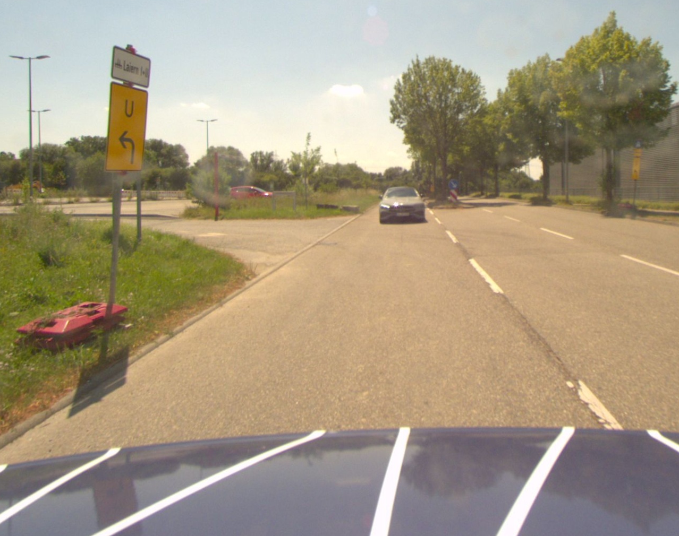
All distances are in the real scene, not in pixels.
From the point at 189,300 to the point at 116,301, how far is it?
2.91ft

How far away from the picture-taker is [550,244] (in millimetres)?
11722

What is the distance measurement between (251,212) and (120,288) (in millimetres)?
15966

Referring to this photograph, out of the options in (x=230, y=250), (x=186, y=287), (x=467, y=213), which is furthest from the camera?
(x=467, y=213)

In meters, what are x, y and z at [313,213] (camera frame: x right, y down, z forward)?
(-1.09, -2.70, 23.63)

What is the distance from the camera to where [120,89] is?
5.09m

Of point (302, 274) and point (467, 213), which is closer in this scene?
point (302, 274)

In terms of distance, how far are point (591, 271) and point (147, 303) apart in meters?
7.10

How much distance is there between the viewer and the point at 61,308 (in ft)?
22.1

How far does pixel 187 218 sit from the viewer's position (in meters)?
21.7

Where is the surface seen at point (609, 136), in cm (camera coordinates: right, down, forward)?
(1135, -540, 1834)

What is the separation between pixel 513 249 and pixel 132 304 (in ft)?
26.8

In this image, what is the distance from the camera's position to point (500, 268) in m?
8.96

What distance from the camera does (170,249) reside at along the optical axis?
11.3m

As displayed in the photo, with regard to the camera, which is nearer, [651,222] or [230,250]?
[230,250]

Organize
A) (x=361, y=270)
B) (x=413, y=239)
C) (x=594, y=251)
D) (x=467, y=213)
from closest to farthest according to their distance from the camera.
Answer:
1. (x=361, y=270)
2. (x=594, y=251)
3. (x=413, y=239)
4. (x=467, y=213)

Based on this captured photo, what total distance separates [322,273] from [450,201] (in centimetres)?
2624

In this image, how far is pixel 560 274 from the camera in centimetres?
818

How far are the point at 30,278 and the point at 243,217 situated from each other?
13.9 m

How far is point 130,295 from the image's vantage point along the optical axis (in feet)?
23.5

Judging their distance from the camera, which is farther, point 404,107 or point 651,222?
point 404,107

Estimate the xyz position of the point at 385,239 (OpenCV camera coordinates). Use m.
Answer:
(1.50, -0.92, 14.77)

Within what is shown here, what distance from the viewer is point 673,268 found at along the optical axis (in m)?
8.06
